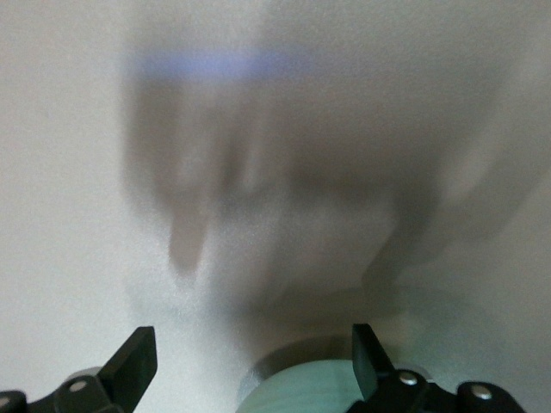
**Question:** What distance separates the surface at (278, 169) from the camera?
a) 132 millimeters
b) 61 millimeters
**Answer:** a

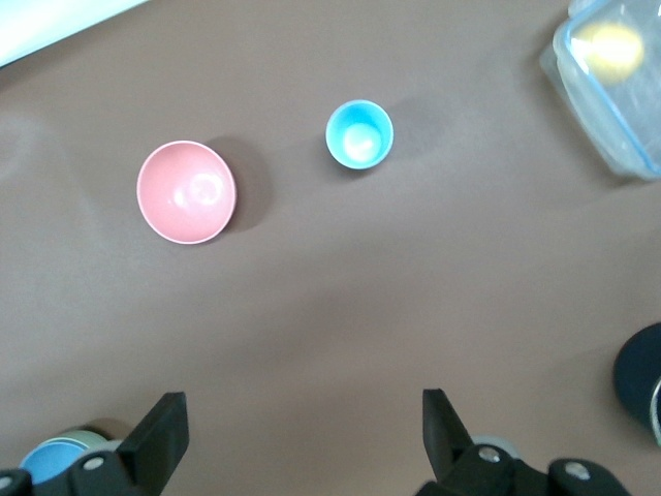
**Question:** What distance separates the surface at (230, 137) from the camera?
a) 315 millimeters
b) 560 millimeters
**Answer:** b

